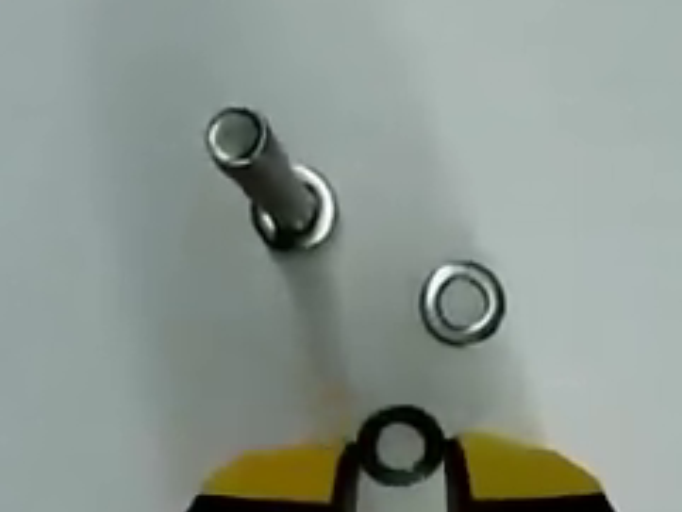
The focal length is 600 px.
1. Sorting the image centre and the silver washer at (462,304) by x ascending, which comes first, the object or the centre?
the centre
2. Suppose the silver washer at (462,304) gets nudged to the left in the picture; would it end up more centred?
yes
